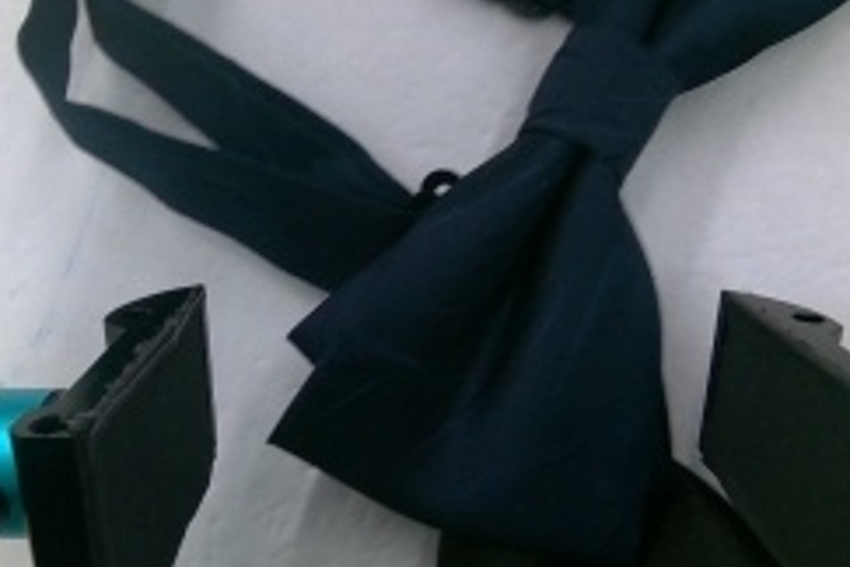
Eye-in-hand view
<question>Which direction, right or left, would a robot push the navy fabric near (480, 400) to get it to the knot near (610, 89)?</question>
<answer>right</answer>
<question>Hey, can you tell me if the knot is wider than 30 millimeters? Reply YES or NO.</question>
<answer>NO.</answer>
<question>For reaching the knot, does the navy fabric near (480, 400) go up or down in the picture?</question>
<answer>up</answer>
